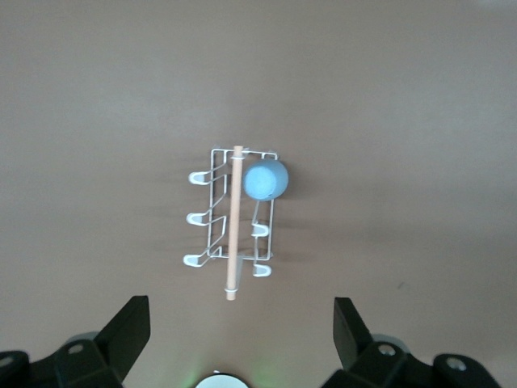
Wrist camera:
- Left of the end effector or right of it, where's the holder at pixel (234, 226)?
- left
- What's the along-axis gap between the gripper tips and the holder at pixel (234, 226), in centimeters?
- 32.4 centimeters
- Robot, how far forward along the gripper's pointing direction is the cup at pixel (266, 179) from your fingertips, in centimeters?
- 33.0 centimeters
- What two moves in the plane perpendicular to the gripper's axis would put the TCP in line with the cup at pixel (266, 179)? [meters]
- 0.018 meters right and 0.061 meters up
